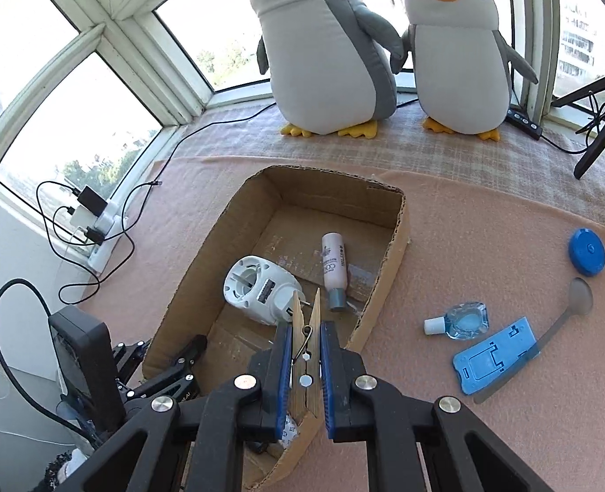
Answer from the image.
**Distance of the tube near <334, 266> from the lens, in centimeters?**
23.4 centimeters

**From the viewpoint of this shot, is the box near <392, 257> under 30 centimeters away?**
yes

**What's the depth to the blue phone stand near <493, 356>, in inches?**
6.5 inches

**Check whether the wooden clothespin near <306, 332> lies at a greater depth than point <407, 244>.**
no

